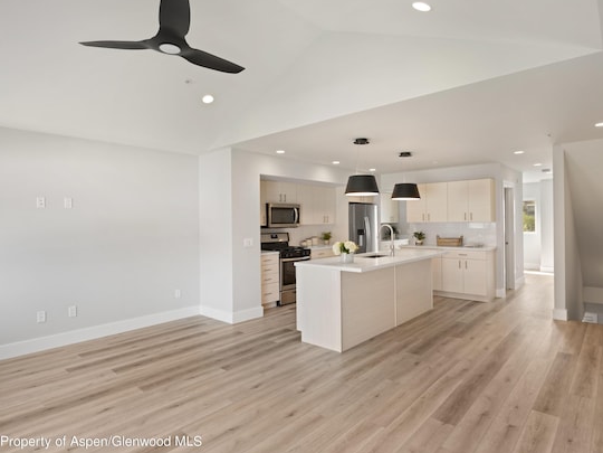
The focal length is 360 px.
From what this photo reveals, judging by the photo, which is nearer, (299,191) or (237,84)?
(237,84)

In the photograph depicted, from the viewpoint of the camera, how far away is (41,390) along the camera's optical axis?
3.30m

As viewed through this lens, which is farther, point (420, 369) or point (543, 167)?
point (543, 167)

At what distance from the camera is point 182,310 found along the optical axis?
18.4ft

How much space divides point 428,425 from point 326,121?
293 cm

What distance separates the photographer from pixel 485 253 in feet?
20.4

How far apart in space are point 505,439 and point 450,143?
3.70m

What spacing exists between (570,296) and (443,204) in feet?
8.20

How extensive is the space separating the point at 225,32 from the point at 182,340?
11.5ft

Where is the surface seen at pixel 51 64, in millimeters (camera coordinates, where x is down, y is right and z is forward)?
(-1477, -2271, 3389)

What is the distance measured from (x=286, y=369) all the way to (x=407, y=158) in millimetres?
4011

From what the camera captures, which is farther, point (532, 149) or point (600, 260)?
point (600, 260)

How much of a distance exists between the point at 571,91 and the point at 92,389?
4826 millimetres

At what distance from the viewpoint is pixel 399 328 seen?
4.82 metres

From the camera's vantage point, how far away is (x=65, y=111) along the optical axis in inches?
155

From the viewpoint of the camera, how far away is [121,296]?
4976mm

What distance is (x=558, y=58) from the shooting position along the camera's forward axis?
2.41m

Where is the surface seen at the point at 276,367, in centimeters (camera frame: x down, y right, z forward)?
(140, -25, 364)

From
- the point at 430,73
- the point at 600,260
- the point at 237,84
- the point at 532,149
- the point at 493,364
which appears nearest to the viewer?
the point at 430,73

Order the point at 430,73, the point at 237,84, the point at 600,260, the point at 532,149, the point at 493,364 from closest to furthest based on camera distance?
the point at 430,73
the point at 493,364
the point at 237,84
the point at 532,149
the point at 600,260

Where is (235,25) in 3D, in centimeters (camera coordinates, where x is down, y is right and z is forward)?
(-192, -63, 349)

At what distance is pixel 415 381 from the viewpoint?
322 cm

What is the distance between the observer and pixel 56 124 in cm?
410
